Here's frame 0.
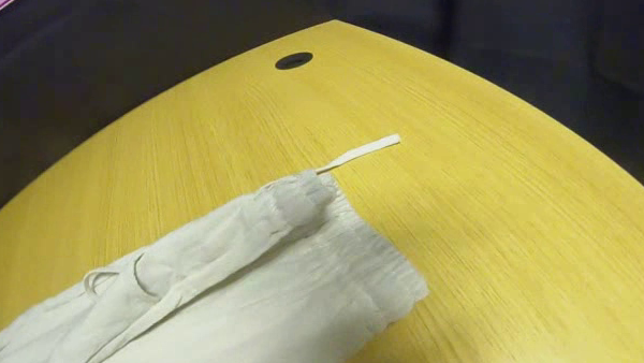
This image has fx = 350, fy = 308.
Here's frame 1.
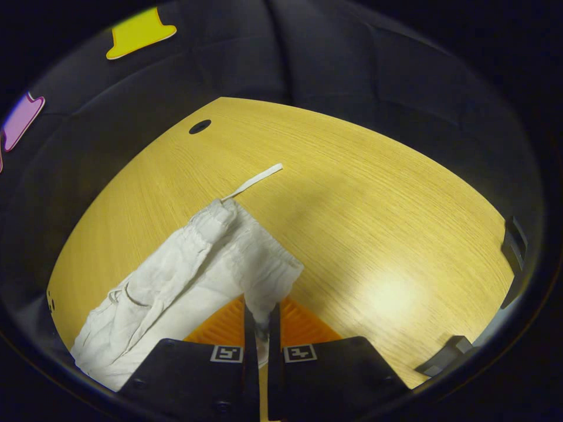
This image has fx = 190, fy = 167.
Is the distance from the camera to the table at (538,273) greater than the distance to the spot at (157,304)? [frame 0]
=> No.
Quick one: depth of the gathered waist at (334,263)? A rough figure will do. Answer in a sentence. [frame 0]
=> That's 22 centimetres.
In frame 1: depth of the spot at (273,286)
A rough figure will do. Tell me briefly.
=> About 14 centimetres.
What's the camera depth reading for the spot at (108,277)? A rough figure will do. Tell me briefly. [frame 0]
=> 25 centimetres from the camera.
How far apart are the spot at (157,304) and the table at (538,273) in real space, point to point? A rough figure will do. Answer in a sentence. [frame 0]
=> It comes to 26 centimetres.
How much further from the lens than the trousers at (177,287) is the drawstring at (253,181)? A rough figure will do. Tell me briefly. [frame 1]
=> 7 centimetres, approximately.
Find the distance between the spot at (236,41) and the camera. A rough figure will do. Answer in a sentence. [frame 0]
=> The camera is 55 centimetres from the spot at (236,41).
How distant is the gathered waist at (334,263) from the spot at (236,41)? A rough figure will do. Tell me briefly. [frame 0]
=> Around 51 centimetres, point to point.
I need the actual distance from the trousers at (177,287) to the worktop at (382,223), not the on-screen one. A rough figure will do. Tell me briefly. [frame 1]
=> approx 21 centimetres
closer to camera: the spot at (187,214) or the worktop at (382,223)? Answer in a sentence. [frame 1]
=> The worktop at (382,223) sits closer.
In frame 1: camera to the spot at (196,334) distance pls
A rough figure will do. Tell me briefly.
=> 7 centimetres or so.
